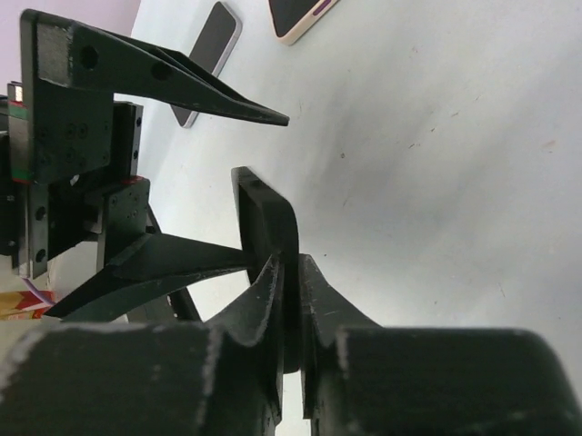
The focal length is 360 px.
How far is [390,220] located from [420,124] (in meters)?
0.065

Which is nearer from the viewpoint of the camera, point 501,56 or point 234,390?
point 234,390

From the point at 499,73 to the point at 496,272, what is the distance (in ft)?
0.368

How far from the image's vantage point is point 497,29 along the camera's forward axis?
7.96 inches

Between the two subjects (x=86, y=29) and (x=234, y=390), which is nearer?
(x=234, y=390)

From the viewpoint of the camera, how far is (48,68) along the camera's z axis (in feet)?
0.409

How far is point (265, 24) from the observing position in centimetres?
35.9

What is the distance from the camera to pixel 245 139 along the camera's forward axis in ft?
1.208

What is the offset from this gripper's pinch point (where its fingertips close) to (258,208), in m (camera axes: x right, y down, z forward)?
(-0.014, -0.022, 0.001)

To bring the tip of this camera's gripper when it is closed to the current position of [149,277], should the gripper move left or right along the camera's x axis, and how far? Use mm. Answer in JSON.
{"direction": "left", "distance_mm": 79}

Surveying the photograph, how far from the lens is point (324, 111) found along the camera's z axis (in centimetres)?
29.3

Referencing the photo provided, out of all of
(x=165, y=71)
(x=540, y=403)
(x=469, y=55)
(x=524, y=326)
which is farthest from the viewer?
(x=469, y=55)

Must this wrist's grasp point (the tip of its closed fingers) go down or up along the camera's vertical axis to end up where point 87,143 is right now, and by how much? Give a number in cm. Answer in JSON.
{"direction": "up", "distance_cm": 5.2}

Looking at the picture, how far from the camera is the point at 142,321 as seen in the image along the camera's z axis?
1.649 ft

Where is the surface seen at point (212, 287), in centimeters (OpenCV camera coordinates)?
(-9.1, 7.4, 39.3)

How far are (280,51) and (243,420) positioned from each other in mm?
349

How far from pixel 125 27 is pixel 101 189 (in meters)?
0.632

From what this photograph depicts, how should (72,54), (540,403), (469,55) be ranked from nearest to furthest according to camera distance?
(540,403)
(72,54)
(469,55)

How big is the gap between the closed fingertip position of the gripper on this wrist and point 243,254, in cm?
9.8

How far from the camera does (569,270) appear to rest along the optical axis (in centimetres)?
17.0

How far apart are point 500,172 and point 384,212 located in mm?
76

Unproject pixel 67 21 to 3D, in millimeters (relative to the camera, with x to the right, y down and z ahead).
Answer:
(-78, -68, 120)

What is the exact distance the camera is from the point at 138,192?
0.220 m

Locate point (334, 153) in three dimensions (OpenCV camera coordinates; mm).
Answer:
(31, -52, 282)

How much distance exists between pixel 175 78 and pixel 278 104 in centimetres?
18.3

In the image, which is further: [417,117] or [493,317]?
[417,117]

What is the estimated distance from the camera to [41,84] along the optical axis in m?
0.129
